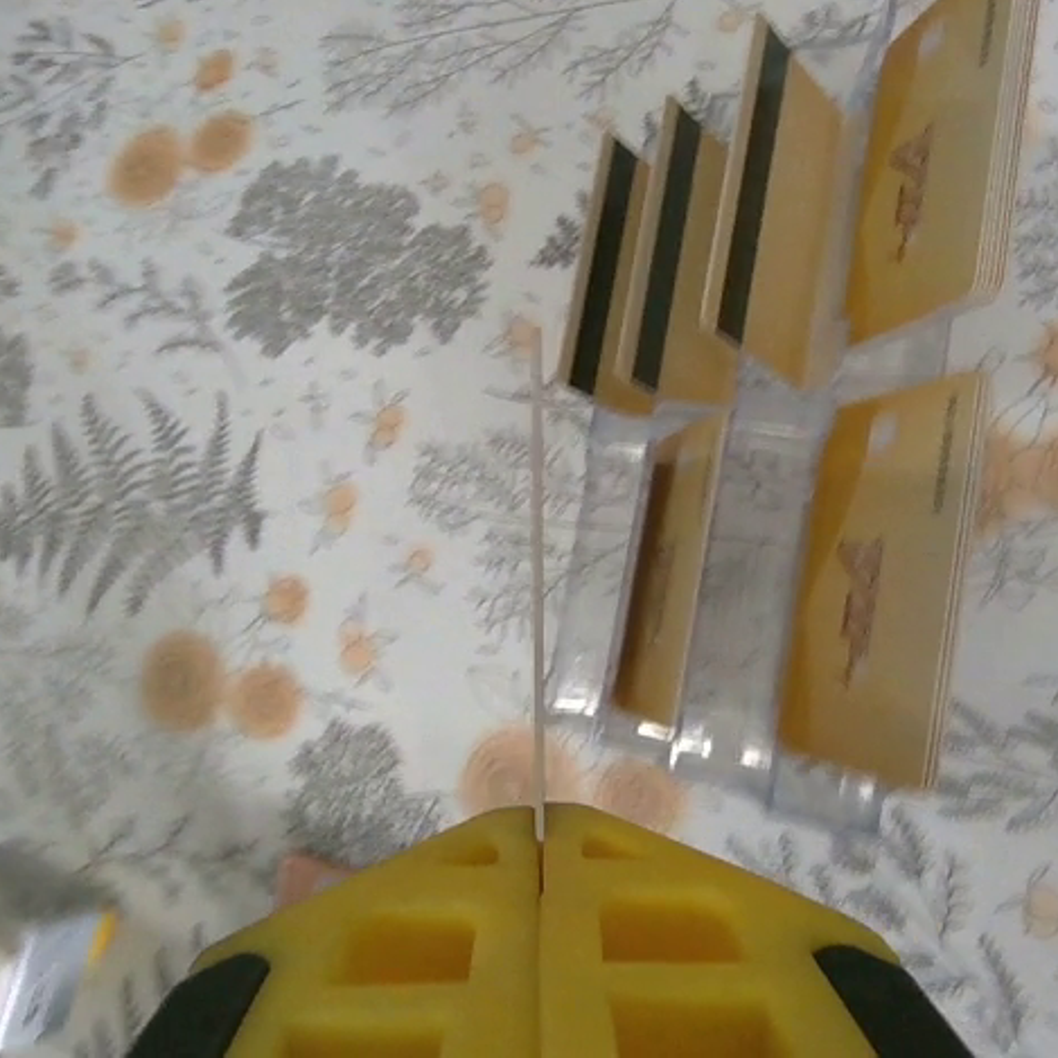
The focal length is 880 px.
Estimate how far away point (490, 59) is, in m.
0.358
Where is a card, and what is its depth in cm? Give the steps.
Pixel: (874, 619)
Edge pixels: (855, 770), (907, 392)
Apparent span = sqrt((907 - 855)^2 + (770 - 392)^2) = 382 px
True span ≈ 8.2 cm
Distance = focal length * true span / apparent span = 880 * 8.2 / 382 = 18.9 cm
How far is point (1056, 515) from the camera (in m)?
0.265
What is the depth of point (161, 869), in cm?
34.1
